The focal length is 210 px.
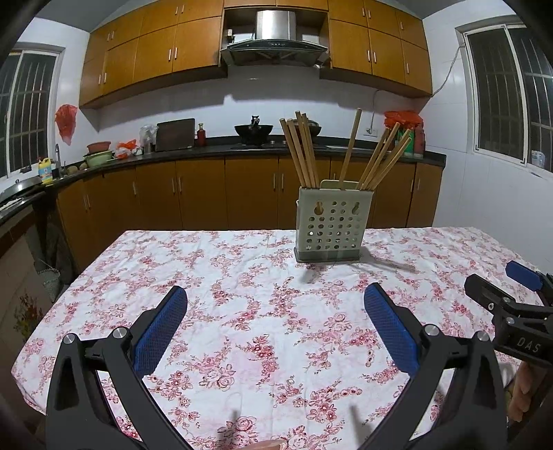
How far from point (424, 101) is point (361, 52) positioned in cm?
89.7

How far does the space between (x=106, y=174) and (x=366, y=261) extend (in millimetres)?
1972

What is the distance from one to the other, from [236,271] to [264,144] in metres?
1.442

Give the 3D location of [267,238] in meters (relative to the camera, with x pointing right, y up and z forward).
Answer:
(-0.018, -0.031, 0.485)

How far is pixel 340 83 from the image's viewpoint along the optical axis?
1714 mm

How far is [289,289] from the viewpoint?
1.070 feet

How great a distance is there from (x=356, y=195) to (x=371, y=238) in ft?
0.637

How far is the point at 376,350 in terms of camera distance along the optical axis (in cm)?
20.9

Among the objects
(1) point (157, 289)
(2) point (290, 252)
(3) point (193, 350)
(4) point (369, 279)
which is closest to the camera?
(3) point (193, 350)

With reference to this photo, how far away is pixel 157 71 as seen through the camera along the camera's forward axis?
1.257 m

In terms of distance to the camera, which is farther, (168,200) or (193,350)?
(168,200)

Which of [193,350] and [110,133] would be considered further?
[110,133]

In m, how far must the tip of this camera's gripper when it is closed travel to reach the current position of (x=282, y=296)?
0.196

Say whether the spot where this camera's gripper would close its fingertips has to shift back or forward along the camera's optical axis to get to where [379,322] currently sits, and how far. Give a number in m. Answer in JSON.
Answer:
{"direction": "back", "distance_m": 0.039}

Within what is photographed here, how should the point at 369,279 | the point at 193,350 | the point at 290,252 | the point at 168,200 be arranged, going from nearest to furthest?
the point at 193,350
the point at 369,279
the point at 290,252
the point at 168,200

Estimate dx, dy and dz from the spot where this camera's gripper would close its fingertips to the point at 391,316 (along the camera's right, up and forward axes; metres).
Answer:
(0.053, -0.007, -0.049)

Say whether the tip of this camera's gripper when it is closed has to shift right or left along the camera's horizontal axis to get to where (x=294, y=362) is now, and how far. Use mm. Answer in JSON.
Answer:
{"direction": "right", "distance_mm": 21}

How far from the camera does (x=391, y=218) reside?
167.0cm

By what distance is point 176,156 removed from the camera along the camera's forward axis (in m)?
1.390

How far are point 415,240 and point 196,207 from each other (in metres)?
1.452

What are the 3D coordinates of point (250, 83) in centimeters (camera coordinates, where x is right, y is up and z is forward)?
(-23.7, 133.3, 169.4)

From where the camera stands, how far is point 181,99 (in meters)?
1.695

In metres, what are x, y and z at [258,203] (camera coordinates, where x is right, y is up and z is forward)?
(-0.131, 0.160, 1.563)

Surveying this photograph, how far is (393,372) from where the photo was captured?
174mm

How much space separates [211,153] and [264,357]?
1.425 metres

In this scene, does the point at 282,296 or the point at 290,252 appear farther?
the point at 290,252

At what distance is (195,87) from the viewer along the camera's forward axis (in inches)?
65.43
